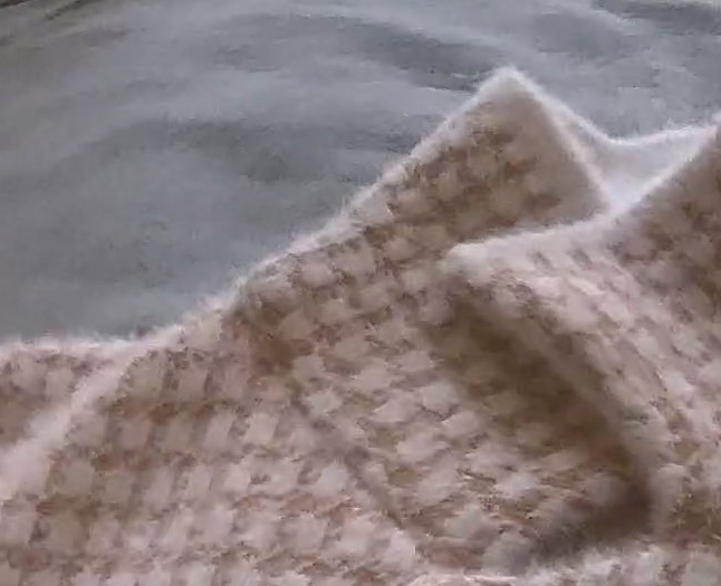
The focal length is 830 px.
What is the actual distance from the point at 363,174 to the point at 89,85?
24.2 centimetres

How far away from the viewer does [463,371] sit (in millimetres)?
199

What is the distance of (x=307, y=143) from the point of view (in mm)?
334

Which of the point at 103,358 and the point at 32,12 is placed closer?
the point at 103,358

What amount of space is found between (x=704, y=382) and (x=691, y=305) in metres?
0.022

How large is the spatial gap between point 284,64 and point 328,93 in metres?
0.054

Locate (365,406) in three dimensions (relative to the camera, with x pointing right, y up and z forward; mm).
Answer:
(1, -27, 199)

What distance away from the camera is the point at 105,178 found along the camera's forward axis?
1.176ft

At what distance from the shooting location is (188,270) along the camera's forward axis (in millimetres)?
282

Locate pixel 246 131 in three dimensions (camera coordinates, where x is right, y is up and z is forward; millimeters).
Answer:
(-50, 71, 357)

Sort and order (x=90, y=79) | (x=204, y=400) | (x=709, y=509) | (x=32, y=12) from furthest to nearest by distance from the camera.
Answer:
(x=32, y=12) > (x=90, y=79) > (x=204, y=400) > (x=709, y=509)

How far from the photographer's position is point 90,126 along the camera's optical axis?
412mm

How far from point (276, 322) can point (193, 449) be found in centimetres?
4.1

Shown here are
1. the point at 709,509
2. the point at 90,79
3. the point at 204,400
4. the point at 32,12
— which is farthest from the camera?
the point at 32,12

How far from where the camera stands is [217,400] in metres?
0.209

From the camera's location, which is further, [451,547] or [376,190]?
[376,190]

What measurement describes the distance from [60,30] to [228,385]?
476mm

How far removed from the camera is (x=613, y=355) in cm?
17.7

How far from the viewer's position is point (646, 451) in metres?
0.163

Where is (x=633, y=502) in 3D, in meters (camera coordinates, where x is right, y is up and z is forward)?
(0.057, -0.043, 0.162)

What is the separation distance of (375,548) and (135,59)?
0.390m

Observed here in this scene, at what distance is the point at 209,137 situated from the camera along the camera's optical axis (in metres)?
0.362

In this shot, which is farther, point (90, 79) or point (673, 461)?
point (90, 79)
